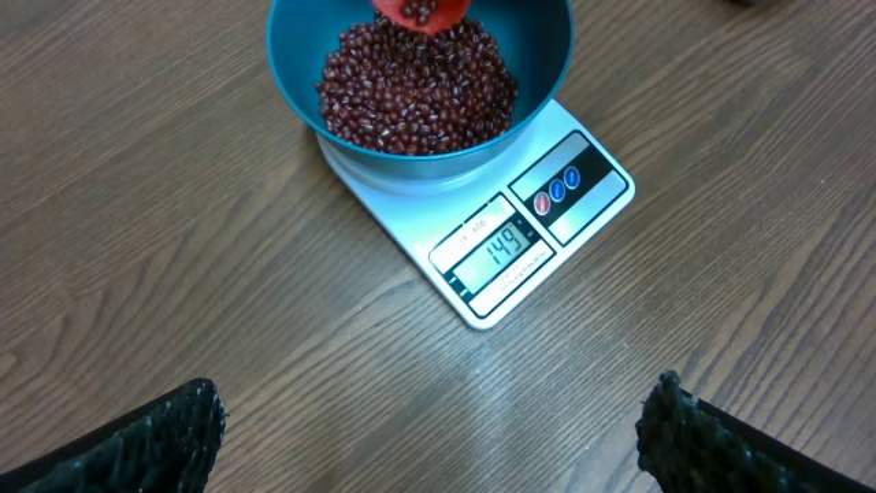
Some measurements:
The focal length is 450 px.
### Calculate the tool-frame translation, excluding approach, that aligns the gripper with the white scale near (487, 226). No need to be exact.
Right: 0.03 meters / down: 0.04 meters

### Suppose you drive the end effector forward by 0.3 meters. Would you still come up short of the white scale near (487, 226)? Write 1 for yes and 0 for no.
0

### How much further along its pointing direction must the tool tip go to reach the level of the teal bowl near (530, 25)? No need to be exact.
0.24 meters

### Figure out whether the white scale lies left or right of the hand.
Right

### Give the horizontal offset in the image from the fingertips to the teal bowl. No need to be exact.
Right: 0.06 meters

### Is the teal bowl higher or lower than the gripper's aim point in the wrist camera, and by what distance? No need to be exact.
Up: 0.08 meters

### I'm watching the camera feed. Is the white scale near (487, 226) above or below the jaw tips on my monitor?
Above

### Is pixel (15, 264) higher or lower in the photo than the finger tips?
Higher

